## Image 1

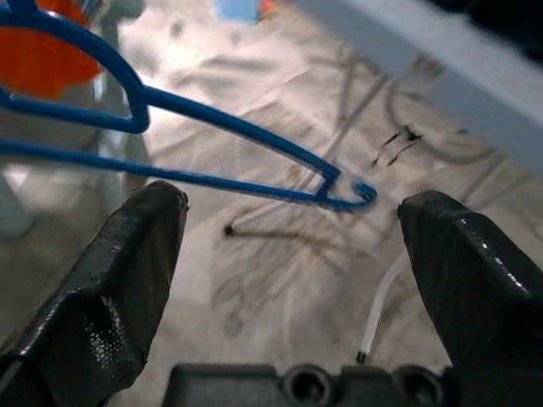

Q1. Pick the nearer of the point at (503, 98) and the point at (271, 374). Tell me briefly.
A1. The point at (271, 374), by the look of it.

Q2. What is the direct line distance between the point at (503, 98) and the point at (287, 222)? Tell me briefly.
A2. Somewhere around 78.9 centimetres.

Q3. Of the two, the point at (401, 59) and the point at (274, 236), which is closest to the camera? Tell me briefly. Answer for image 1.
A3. The point at (401, 59), by the look of it.

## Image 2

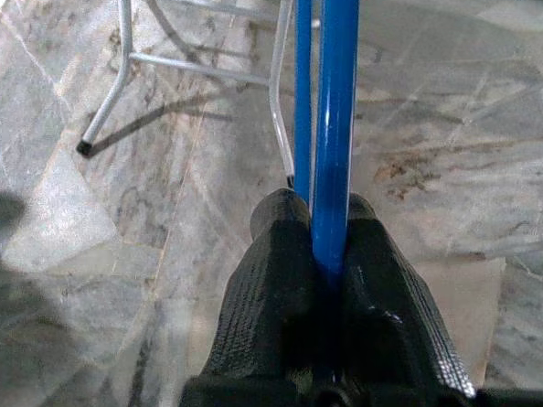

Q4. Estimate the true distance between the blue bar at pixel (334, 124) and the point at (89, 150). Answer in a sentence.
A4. My estimate is 89.2 centimetres.

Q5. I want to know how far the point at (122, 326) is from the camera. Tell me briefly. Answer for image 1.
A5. 6.3 centimetres.

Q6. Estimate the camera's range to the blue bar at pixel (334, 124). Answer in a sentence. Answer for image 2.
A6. It's roughly 6.3 centimetres from the lens.

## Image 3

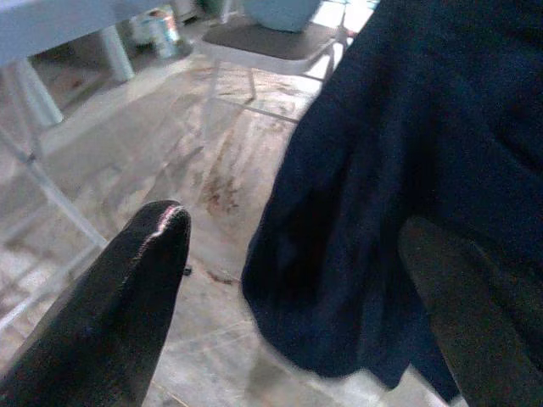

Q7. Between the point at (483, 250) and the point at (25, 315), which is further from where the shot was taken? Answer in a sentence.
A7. That would be the point at (25, 315).

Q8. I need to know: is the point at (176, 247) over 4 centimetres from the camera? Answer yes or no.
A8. yes

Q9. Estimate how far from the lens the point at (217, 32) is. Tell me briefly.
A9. Approximately 102.7 centimetres.

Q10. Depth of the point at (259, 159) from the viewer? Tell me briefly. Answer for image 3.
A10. Roughly 122.1 centimetres from the viewpoint.

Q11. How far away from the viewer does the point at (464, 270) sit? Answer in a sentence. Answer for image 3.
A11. The depth is 7.3 centimetres.

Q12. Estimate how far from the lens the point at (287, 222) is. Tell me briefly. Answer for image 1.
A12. Estimated at 106.2 centimetres.

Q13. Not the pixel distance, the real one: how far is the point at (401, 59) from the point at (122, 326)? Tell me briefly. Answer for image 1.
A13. Roughly 35.1 centimetres.

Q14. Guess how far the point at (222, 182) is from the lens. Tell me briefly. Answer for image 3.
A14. Depth: 113.7 centimetres.

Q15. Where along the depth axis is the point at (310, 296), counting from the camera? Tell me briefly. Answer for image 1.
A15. Close to 92.4 centimetres.

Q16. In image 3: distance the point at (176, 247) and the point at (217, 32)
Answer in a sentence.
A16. The distance is about 108.5 centimetres.

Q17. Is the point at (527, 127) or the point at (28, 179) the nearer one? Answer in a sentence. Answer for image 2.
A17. Pretty sure it's the point at (28, 179).

